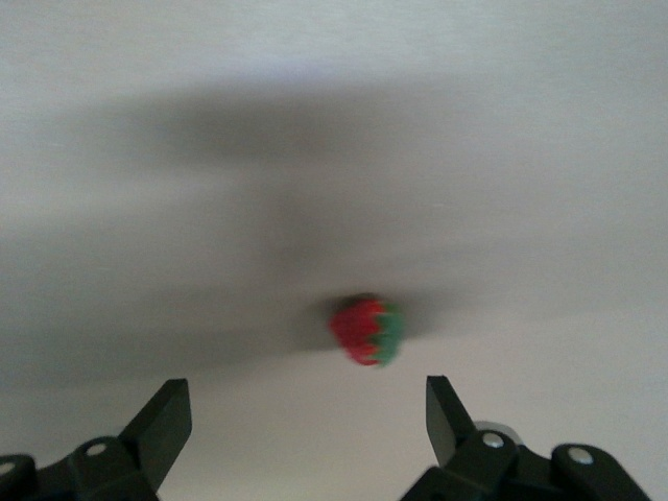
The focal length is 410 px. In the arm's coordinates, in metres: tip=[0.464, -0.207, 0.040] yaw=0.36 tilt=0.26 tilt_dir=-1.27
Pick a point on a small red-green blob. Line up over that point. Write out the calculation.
Small red-green blob: pixel (367, 328)
Where the gripper would land: (315, 335)
Offset right in the image: about 0.026 m
Offset up in the image: about 0.012 m
Image right, in the arm's axes = (cos(yaw), sin(yaw)) = (cos(0.36), sin(0.36)) = (0.936, 0.352)
Image up, in the arm's axes = (-sin(yaw), cos(yaw)) = (-0.352, 0.936)
Move = offset right * image right + offset up * image up = 0.026 * (0.936, 0.352) + 0.012 * (-0.352, 0.936) = (0.020, 0.020) m
Target = tip + move = (0.464, -0.207) + (0.020, 0.020) = (0.484, -0.187) m
Length of the move = sqrt(0.020^2 + 0.020^2) = 0.028 m
Already lined up (within 0.02 m)? 0.028 >= 0.02, so no
